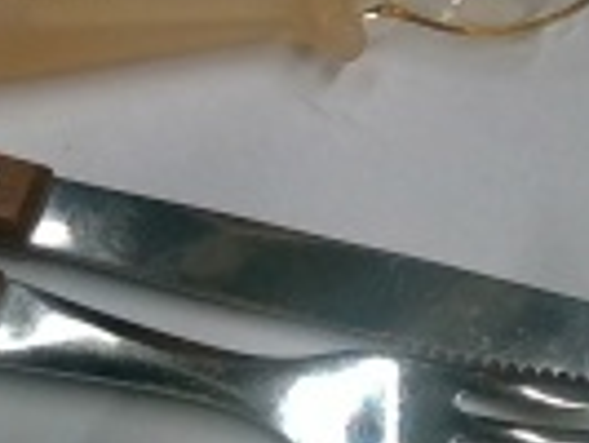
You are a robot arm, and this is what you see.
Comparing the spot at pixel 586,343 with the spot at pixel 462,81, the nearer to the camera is the spot at pixel 586,343.
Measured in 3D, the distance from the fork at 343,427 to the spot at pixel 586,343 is 3.9 centimeters.
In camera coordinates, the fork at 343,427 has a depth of 13.1 centimeters.
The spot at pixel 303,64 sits 16.9 centimeters from the camera.
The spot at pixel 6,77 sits 15.5 centimeters from the camera.
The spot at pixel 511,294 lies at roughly 14.5 centimeters from the camera.
